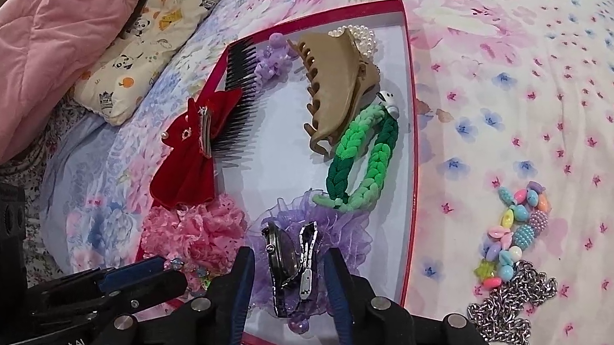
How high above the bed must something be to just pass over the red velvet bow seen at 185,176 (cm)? approximately 5 centimeters
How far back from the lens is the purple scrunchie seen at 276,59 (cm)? approximately 23 centimeters
